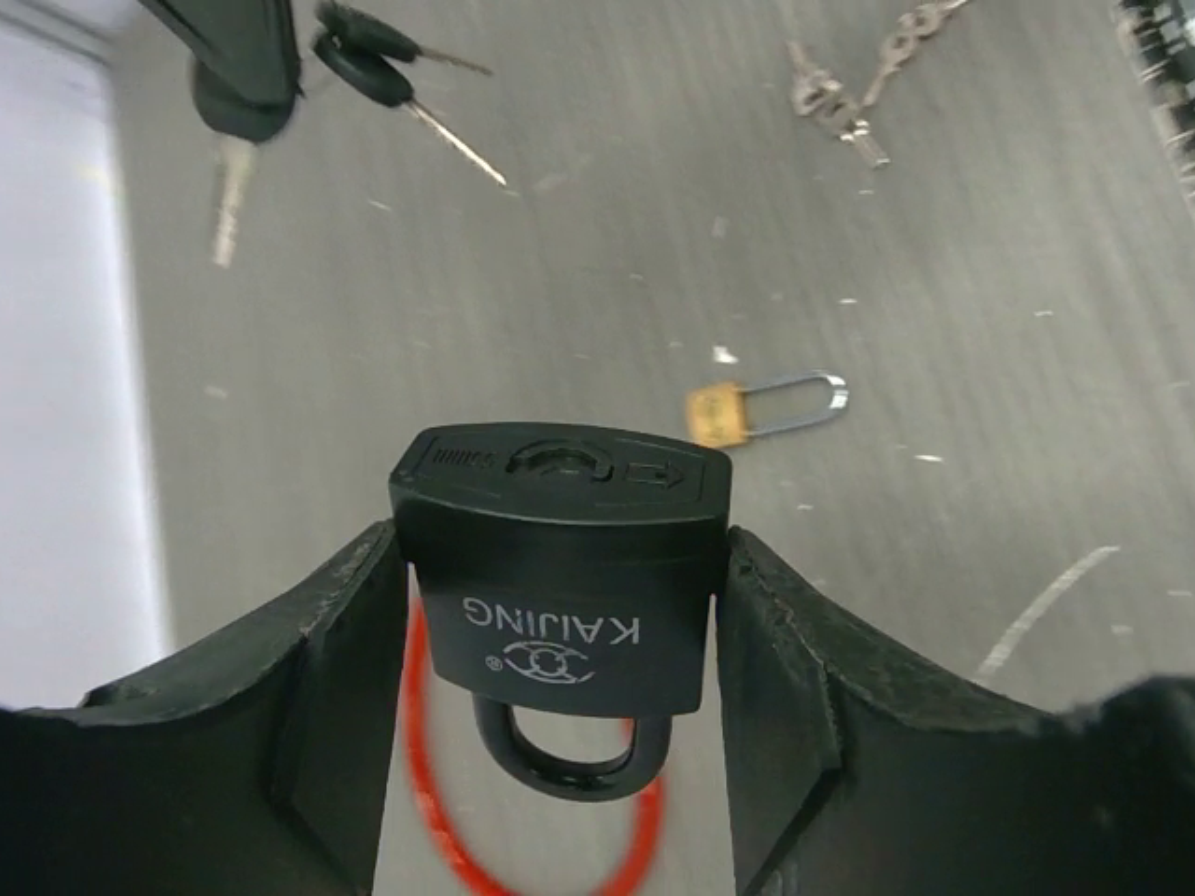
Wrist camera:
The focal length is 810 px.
**Find the black rectangular padlock marked KAIJING and give the pixel.**
(557, 560)

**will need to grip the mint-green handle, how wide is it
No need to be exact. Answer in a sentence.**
I don't see a mint-green handle.

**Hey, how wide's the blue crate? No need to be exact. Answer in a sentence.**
I can't find the blue crate in this picture.

